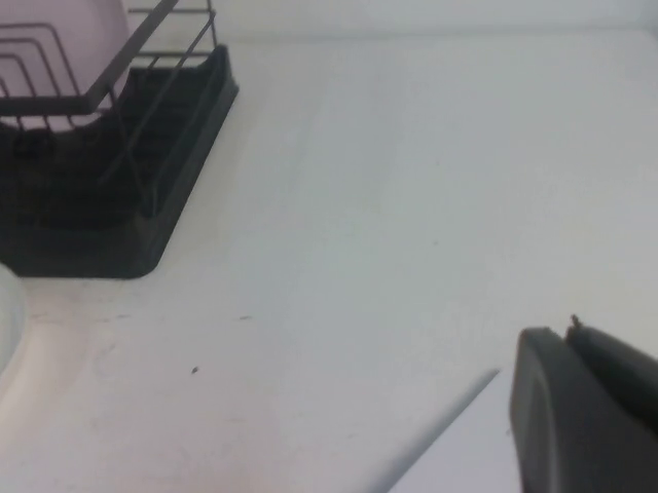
- Does the gap between the lens and the rack at (x=155, y=205) exceed 89cm?
- no
- Which sits in front relative to the camera, point (x=48, y=332) or point (x=443, y=107)?
- It looks like point (x=48, y=332) is nearer.
- How far back from the lens is point (x=33, y=183), in cm? Roughly is fine.
- That's 44cm.
- Which is closer to where the photo was taken from, point (x=544, y=104) or point (x=628, y=397)?
- Point (x=628, y=397).
- how far away is the rack at (x=155, y=205) from point (x=597, y=280)
I need it in cm. Roughly is fine.
- 30cm
- So how far away from us is point (x=597, y=280) in this picture, in cm? Roughly is fine.
- Estimated at 40cm.
